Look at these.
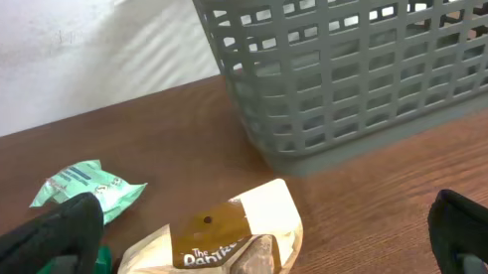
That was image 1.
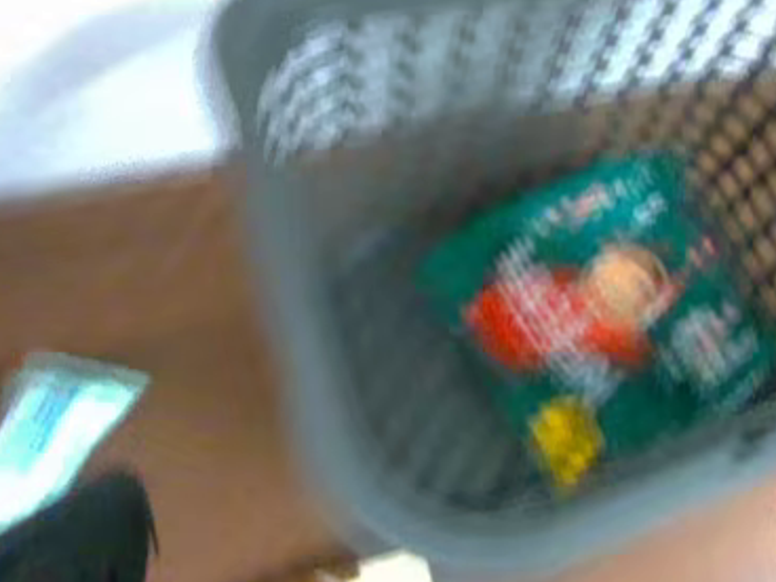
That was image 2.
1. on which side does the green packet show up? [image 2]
Right
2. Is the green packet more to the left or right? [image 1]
Left
